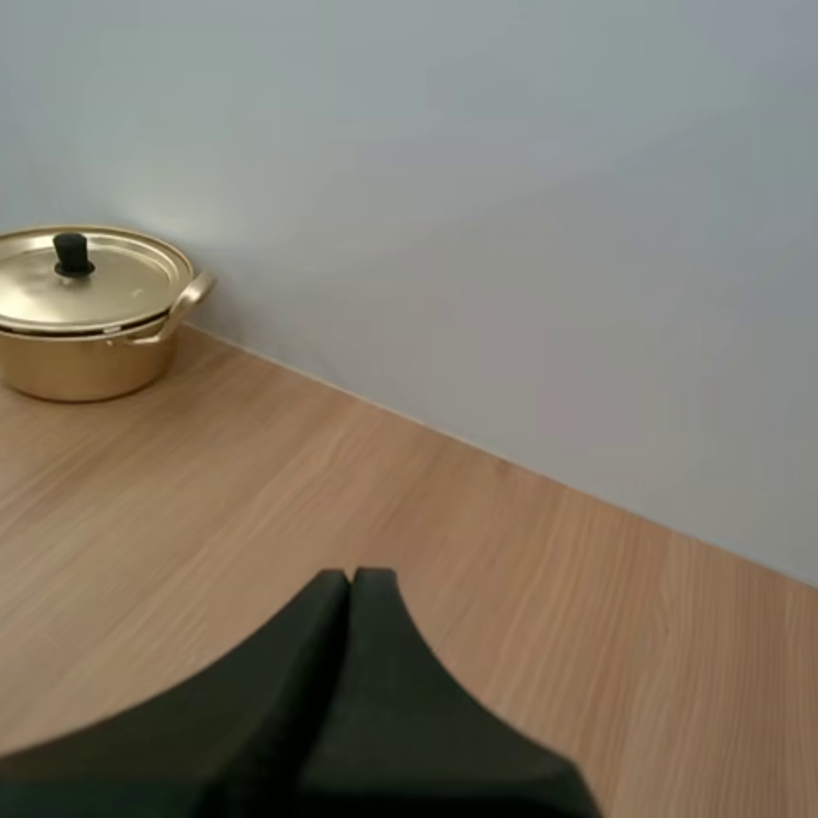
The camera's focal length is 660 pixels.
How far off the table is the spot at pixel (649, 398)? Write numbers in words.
Ninety-six millimetres.
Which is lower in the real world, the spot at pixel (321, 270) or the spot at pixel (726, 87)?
The spot at pixel (321, 270).
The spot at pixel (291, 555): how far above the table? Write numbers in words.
Zero millimetres.
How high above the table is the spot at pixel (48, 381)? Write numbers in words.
Twenty-four millimetres.
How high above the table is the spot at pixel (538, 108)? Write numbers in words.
Two hundred fifty millimetres.
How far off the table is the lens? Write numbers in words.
Three hundred twenty-nine millimetres.
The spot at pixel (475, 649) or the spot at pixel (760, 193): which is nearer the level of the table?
The spot at pixel (475, 649).
